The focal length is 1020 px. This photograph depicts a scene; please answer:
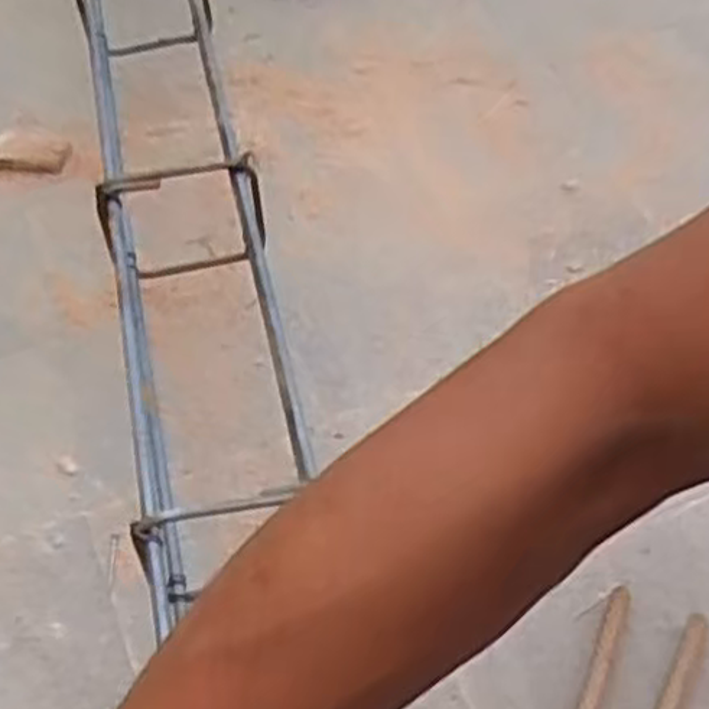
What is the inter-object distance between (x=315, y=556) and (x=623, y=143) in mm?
666

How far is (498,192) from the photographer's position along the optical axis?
0.818 m

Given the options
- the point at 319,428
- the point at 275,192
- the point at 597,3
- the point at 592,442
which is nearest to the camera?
the point at 592,442

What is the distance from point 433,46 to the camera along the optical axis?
3.078ft

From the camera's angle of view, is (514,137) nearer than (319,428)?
No

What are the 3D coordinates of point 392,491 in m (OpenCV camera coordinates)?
(0.010, 0.038, 0.277)

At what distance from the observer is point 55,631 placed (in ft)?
1.905

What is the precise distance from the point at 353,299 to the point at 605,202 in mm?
224

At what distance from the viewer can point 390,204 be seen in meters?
0.815

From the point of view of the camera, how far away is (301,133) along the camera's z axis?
878 mm

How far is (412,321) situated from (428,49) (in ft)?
1.057

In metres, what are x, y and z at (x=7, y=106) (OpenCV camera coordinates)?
(-0.299, -0.212, 0.916)

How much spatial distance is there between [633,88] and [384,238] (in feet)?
0.950

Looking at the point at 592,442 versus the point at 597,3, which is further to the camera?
the point at 597,3

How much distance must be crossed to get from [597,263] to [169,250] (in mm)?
323

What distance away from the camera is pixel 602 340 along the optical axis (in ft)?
0.889

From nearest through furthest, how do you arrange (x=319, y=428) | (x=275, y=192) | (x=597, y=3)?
(x=319, y=428) → (x=275, y=192) → (x=597, y=3)

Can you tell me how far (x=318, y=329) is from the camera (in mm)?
731

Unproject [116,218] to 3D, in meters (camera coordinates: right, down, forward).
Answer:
(-0.146, -0.082, 0.643)

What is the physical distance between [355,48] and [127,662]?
597 mm

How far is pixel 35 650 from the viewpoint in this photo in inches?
22.56

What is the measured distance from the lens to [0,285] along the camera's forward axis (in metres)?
0.773
